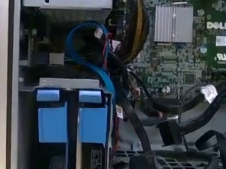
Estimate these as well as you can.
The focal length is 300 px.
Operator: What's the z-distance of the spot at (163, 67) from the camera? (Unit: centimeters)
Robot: About 36.5 centimeters.
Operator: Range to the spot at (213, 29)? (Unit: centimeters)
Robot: About 36.8 centimeters.
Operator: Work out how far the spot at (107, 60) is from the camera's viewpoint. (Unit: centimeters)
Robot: About 27.7 centimeters.
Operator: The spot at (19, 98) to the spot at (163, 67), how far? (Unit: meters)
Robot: About 0.201 meters.
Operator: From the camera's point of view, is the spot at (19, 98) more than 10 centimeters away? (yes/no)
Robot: Yes.
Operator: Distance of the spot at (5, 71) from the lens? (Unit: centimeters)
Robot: About 36.8 centimeters.
